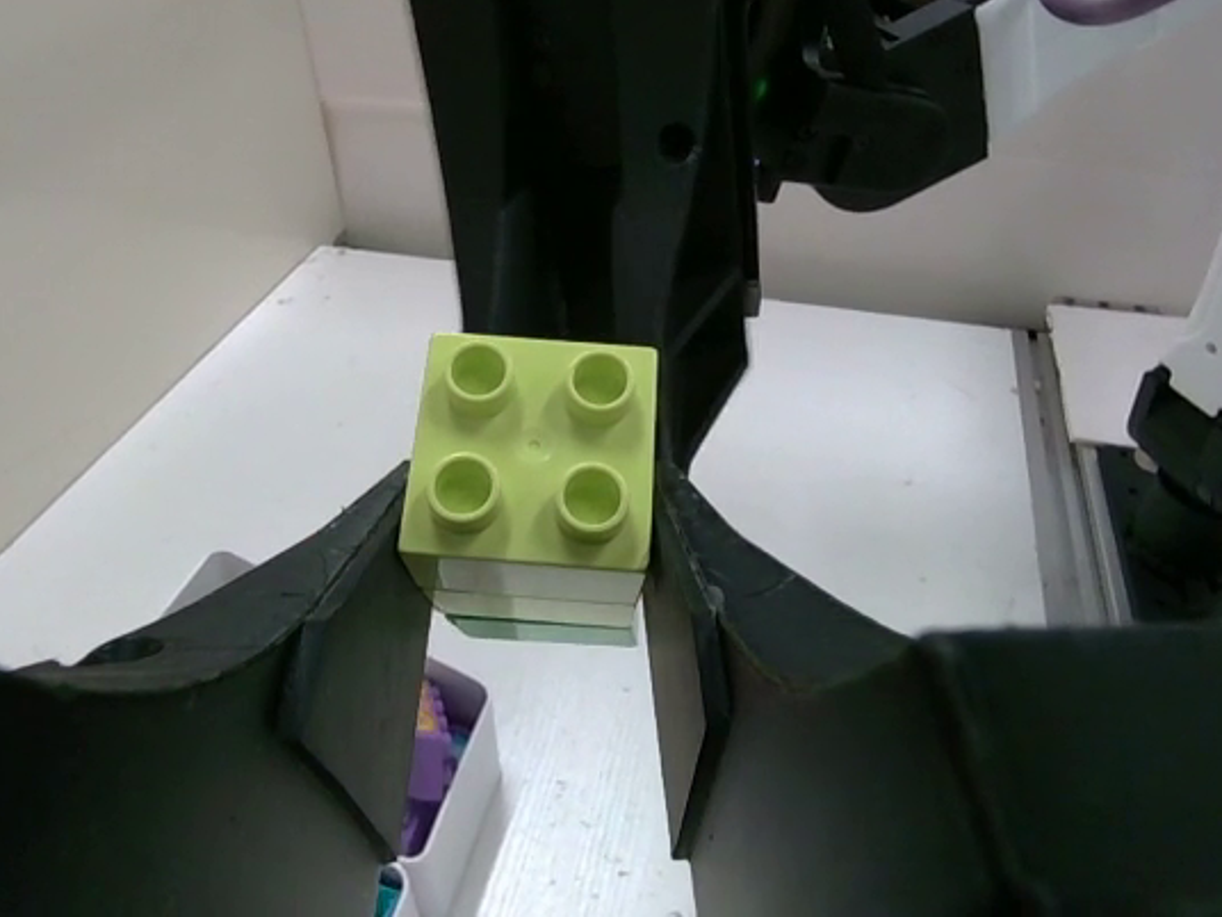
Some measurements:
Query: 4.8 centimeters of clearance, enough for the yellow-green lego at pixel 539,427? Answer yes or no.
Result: Yes.
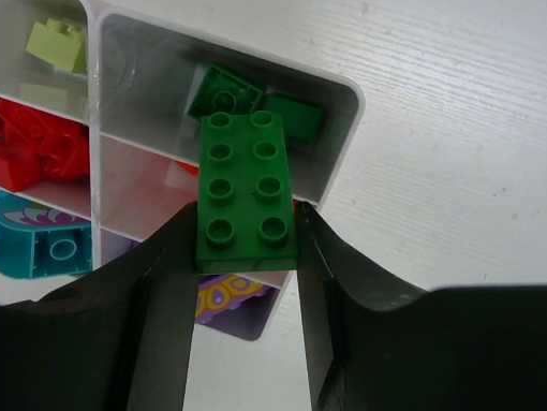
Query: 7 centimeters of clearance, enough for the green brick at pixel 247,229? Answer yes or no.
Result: Yes.
